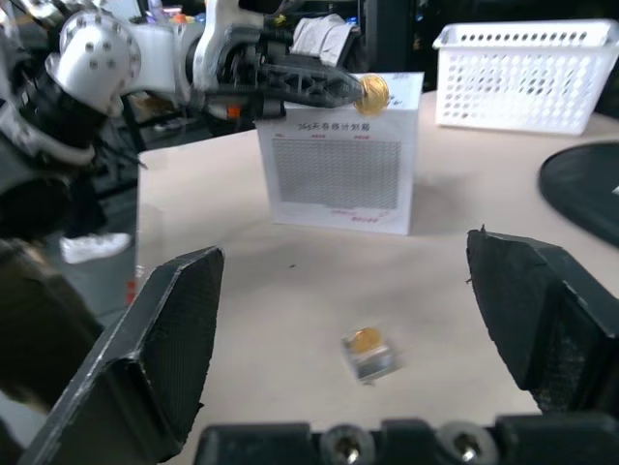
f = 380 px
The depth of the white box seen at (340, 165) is 39.6 centimetres.
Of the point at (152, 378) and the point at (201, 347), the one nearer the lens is the point at (152, 378).
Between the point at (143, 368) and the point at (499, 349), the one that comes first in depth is the point at (143, 368).
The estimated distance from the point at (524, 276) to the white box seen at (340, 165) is 33.1 centimetres.
